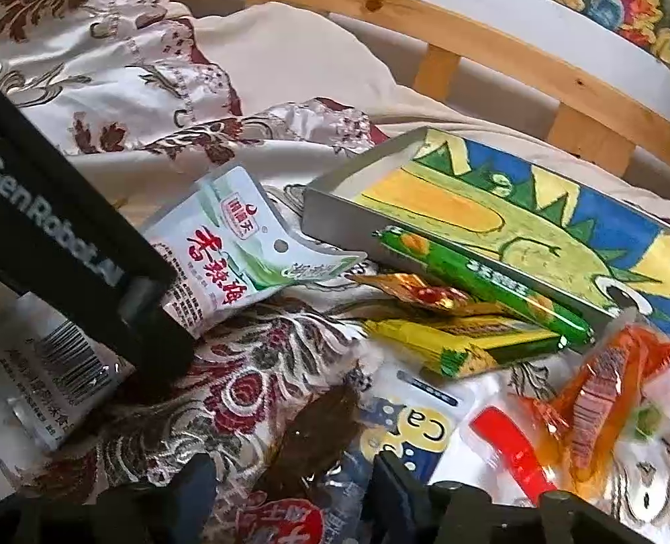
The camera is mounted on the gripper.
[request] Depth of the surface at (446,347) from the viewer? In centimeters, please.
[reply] Roughly 20.5cm from the viewpoint.
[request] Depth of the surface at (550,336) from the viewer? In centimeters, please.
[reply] Roughly 24.4cm from the viewpoint.
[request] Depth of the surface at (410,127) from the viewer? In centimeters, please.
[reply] Roughly 53.4cm from the viewpoint.
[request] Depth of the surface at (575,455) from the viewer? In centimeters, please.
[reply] Roughly 18.6cm from the viewpoint.
